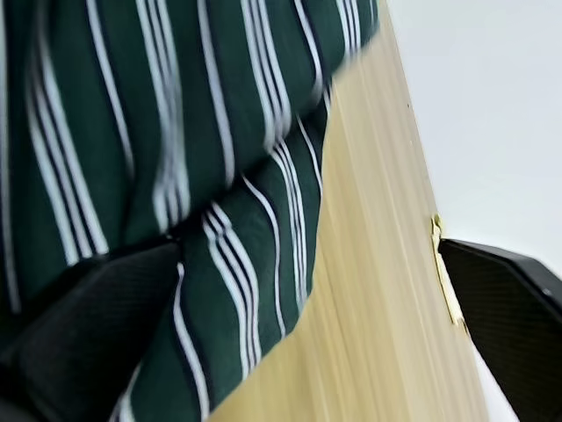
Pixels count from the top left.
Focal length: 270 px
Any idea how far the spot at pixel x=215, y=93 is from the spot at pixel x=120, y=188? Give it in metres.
It comes to 0.049 metres.
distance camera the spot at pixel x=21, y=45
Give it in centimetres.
Looks like 7.3 centimetres.
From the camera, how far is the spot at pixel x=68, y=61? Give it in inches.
3.1 inches, roughly.
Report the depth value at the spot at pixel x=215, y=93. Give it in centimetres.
About 10.1 centimetres.
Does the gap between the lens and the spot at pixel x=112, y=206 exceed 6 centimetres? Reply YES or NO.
YES.
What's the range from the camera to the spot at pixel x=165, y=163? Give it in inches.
Looks like 3.6 inches.
